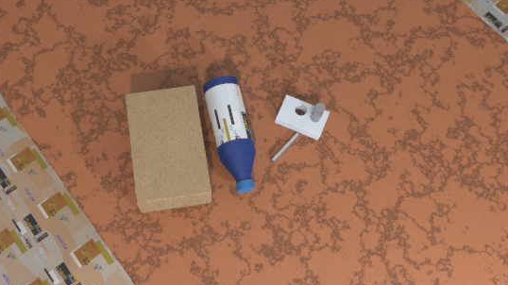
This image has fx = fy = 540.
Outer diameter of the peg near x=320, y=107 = 1.7 centimeters
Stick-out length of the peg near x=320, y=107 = 4.5 centimeters
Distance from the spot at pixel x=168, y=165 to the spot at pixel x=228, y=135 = 11.2 centimeters
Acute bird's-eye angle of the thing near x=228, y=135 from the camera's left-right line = 76 deg
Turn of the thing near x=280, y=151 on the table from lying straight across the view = 49 deg
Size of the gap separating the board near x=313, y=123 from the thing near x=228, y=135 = 5.2 centimeters
